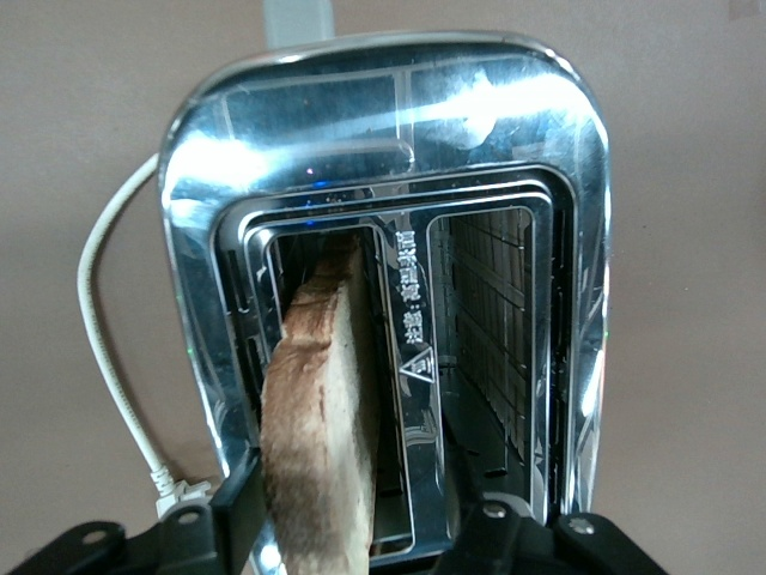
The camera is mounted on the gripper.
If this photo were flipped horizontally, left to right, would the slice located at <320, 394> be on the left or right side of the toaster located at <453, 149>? right
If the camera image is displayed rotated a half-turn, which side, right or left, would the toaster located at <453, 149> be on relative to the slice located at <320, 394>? left
